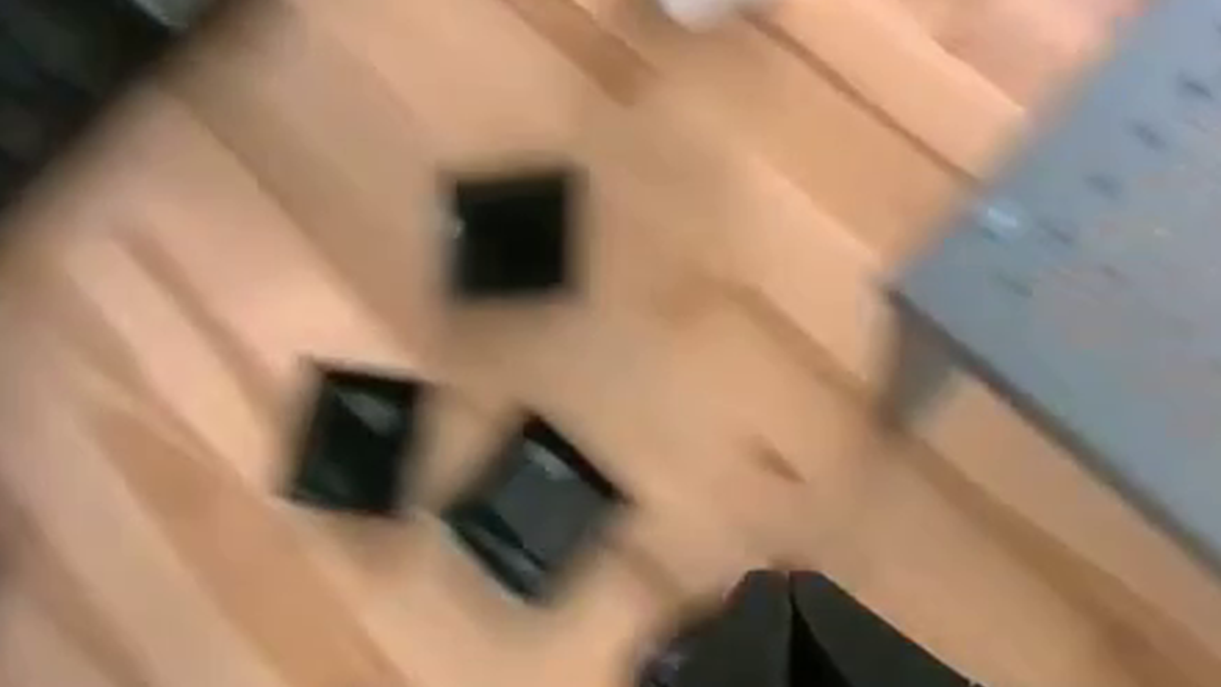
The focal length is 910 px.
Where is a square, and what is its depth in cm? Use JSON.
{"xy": [541, 500], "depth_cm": 37.3}
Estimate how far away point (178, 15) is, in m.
0.442
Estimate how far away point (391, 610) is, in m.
0.383
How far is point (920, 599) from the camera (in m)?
0.348
